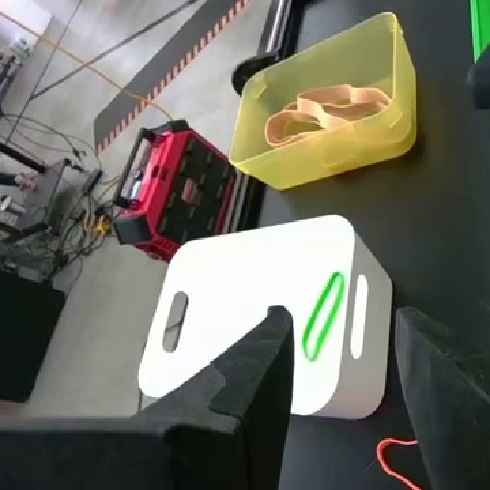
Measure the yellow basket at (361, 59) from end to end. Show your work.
Real span ≈ 19.5 cm
Opposite edges: (235, 134), (416, 76)
Apparent span = √((416 - 235)² + (134 - 76)²) = 190 px
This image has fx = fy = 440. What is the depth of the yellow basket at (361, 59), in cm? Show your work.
Depth = focal length · real span / apparent span = 440 · 19.5 / 190 = 45.2 cm
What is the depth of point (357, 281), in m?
0.30
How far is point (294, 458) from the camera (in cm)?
34.8
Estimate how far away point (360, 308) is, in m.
0.30
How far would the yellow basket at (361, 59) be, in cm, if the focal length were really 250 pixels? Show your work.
Depth = focal length · real span / apparent span = 250 · 19.5 / 190 = 25.7 cm
